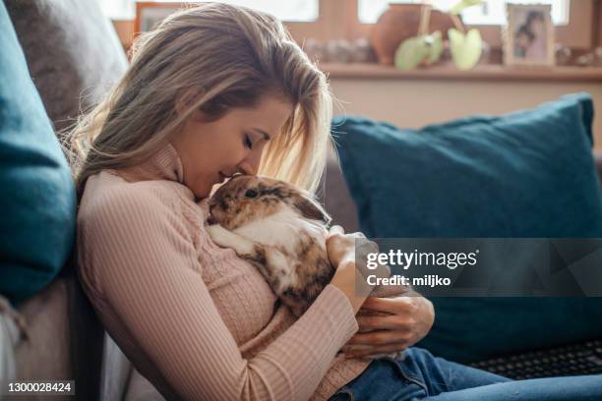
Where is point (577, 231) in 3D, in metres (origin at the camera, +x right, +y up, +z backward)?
(0.64, -0.07, -1.46)

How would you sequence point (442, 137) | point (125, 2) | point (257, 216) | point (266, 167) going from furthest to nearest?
point (125, 2) > point (442, 137) > point (266, 167) > point (257, 216)

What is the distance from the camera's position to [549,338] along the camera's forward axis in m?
1.42

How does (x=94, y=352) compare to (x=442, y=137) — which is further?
(x=442, y=137)

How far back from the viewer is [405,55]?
83.9 inches

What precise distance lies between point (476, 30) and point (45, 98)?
5.19 ft

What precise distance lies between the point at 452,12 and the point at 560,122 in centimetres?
77

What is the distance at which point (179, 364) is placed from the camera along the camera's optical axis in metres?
0.74

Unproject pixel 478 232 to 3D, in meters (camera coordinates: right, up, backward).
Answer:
(0.39, -0.07, -1.41)

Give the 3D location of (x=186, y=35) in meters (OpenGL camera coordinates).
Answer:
(-0.17, 0.25, -0.94)

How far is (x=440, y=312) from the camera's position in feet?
4.59

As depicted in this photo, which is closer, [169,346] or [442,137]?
[169,346]

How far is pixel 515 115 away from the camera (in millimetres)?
1665

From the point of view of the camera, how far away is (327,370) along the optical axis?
86 cm

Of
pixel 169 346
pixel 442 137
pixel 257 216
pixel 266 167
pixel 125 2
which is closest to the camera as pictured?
pixel 169 346

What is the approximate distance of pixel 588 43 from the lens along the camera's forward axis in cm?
248

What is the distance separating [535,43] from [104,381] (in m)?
2.00

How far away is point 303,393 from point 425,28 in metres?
1.72

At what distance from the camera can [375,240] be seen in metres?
1.35

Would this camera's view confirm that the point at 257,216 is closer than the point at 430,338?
Yes

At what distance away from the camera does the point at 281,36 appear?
102 centimetres

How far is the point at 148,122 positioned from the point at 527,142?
1002mm

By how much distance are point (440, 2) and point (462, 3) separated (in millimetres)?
148
